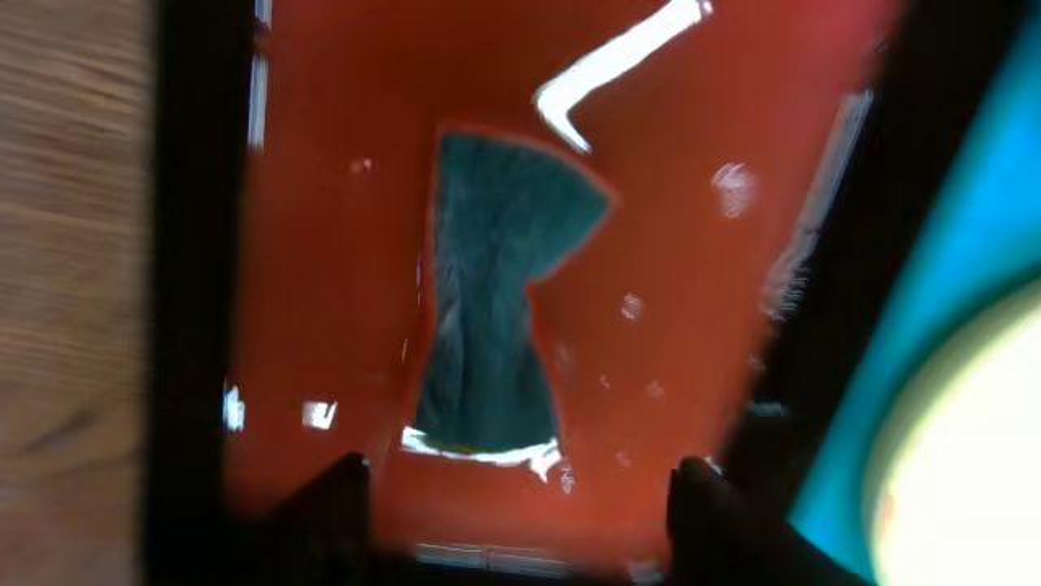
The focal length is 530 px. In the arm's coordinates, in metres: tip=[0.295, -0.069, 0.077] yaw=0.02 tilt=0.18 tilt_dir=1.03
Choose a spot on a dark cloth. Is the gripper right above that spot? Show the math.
Dark cloth: pixel (490, 310)
Going straight down, the gripper lands at: (500, 349)
Offset right in the image ≈ -0.003 m
Offset up in the image ≈ 0.011 m
Image right, in the arm's axes = (cos(yaw), sin(yaw)) = (cos(0.02), sin(0.02)) = (1.000, 0.020)
Image up, in the arm's axes = (-sin(yaw), cos(yaw)) = (-0.020, 1.000)
Move = offset right · image right + offset up · image up = -0.003 · (1.000, 0.020) + 0.011 · (-0.020, 1.000) = (-0.003, 0.011) m
Goal = tip + move = (0.295, -0.069) + (-0.003, 0.011) = (0.292, -0.058) m
Distance to move = √((-0.003)² + 0.011²) = 0.011 m
Lined up (within 0.02 m)? 0.011 < 0.02, so yes
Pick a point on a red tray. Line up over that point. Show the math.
Red tray: pixel (683, 327)
Going straight down, the gripper lands at: (500, 349)
Offset right in the image ≈ 0.061 m
Offset up in the image ≈ -0.002 m
Image right, in the arm's axes = (cos(yaw), sin(yaw)) = (cos(0.02), sin(0.02)) = (1.000, 0.020)
Image up, in the arm's axes = (-sin(yaw), cos(yaw)) = (-0.020, 1.000)
Move = offset right · image right + offset up · image up = 0.061 · (1.000, 0.020) + (-0.002) · (-0.020, 1.000) = (0.061, -0.001) m
Goal = tip + move = (0.295, -0.069) + (0.061, -0.001) = (0.356, -0.070) m
Distance to move = √(0.061² + (-0.001)²) = 0.061 m
Already lined up (within 0.02 m)? 0.061 ≥ 0.02, so no
